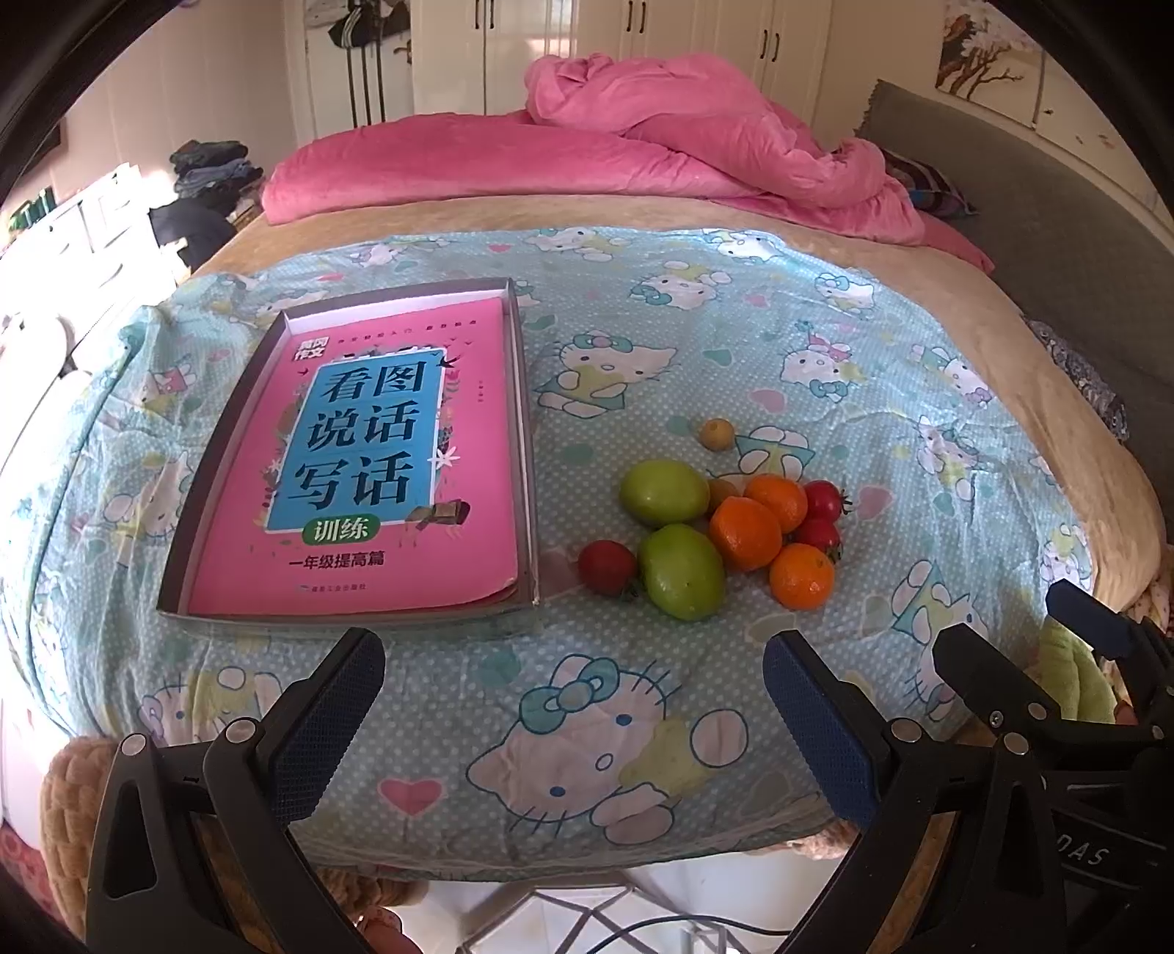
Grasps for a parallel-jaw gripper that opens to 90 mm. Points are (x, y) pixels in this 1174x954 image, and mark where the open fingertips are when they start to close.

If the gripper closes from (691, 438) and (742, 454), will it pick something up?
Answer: No

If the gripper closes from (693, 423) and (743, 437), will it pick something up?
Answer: Yes

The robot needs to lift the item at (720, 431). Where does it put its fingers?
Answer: [[672, 424], [762, 444]]

